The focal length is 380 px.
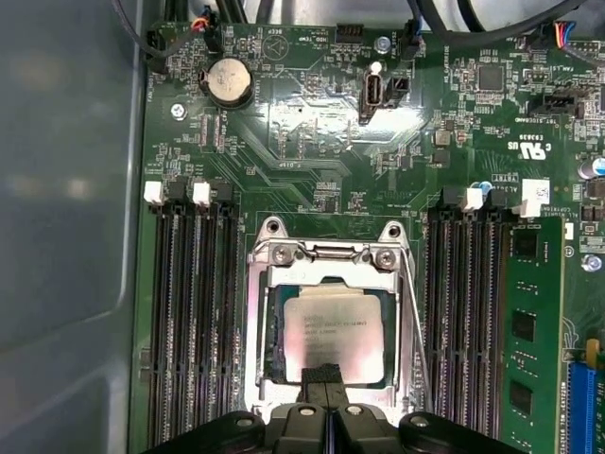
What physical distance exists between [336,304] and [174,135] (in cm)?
10.7

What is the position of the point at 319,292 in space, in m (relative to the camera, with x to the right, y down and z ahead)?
(0.008, 0.027, 0.165)

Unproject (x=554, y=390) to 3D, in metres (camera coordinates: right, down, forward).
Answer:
(0.095, 0.060, 0.139)

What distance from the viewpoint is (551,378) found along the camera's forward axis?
0.141 m

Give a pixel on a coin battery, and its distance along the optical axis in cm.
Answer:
[229,82], 17.0 cm

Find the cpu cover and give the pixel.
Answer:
(257, 323)

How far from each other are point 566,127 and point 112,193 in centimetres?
20.7

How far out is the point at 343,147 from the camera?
17.5cm

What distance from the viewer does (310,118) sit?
0.575 feet

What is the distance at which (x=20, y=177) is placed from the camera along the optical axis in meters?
0.104

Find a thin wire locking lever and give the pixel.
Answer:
(420, 339)

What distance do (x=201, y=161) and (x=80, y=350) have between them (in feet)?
0.302

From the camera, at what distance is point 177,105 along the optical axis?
0.174m

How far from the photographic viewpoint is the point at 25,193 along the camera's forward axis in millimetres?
106

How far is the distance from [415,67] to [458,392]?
151mm

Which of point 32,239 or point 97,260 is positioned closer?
point 32,239

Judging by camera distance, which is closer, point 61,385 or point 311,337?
point 61,385

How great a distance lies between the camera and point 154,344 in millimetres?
169

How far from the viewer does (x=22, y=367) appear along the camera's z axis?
0.107 meters

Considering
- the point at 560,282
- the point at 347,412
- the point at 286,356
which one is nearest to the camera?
the point at 347,412
